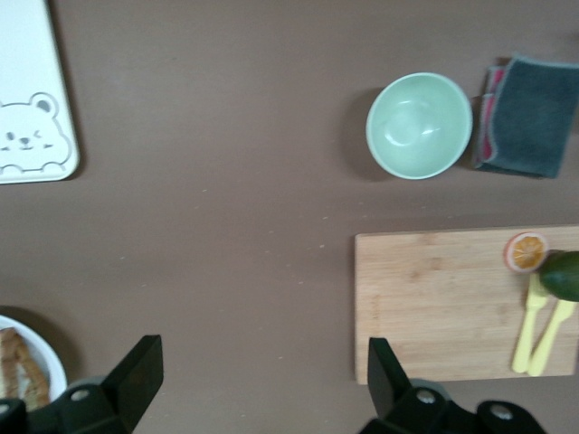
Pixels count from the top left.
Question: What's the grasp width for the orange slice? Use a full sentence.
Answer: A gripper closing on the orange slice needs an opening of about 59mm.

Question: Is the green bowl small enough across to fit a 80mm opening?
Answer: No.

